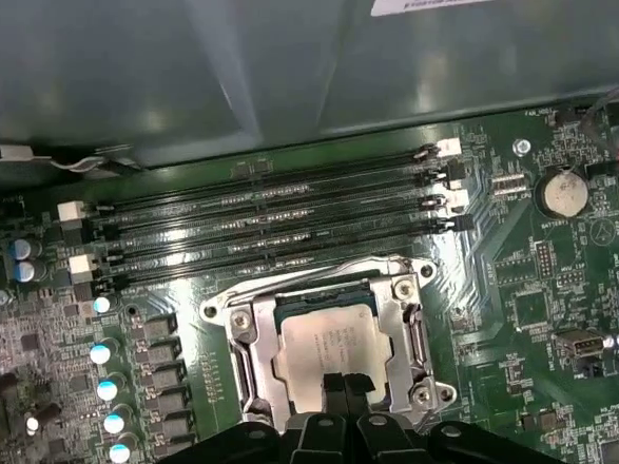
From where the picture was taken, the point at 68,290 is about 0.175 metres away.
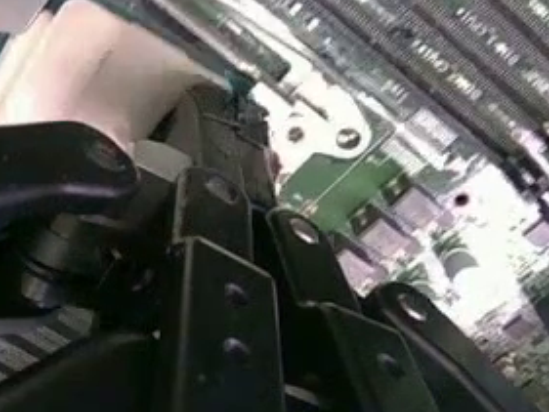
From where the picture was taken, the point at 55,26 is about 0.143 metres away.
